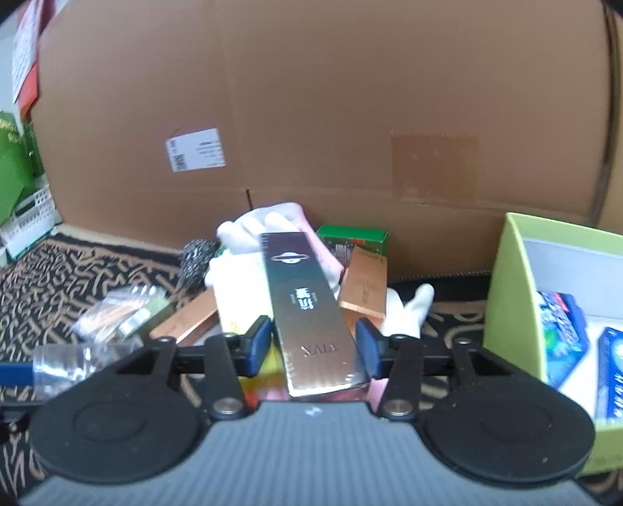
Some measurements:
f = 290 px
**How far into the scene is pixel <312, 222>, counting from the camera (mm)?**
About 268 mm.

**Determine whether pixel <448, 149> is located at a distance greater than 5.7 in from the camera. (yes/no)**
Yes.

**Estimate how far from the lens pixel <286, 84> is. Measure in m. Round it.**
About 0.20 m.

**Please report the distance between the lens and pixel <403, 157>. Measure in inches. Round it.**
About 8 in.

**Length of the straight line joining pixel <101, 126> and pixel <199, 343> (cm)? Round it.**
About 34 cm.

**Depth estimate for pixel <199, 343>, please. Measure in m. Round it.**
About 0.21 m.

